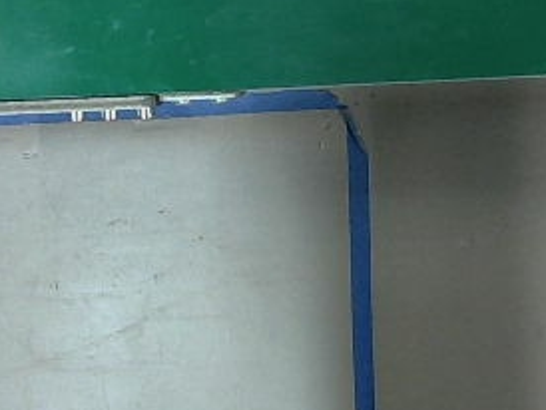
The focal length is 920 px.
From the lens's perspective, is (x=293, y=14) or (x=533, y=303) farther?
(x=533, y=303)

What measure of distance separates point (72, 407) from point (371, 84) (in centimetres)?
23.0

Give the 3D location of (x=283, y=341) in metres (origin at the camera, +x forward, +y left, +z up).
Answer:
(0.462, -0.005, -0.068)

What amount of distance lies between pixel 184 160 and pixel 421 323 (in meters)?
0.143

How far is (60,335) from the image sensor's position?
18.20 inches

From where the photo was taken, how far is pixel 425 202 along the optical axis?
44.9 centimetres

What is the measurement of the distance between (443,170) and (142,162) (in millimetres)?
145

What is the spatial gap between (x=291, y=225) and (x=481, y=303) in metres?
0.102

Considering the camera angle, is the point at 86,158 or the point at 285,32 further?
the point at 86,158

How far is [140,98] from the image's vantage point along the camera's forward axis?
1.214 feet

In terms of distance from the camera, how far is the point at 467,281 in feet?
1.494

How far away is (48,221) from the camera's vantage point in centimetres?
45.2

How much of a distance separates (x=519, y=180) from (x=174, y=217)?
0.168 metres

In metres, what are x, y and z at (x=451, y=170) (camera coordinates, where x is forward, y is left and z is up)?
(0.446, -0.086, 0.017)

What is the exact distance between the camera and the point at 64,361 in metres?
0.465

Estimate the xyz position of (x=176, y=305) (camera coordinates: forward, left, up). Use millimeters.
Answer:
(459, 48, -50)

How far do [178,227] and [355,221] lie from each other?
8.7cm

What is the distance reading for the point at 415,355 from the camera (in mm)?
462

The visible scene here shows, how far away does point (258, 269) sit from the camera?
45.6 centimetres

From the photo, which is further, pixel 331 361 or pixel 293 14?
pixel 331 361

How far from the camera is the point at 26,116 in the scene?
44.3 cm
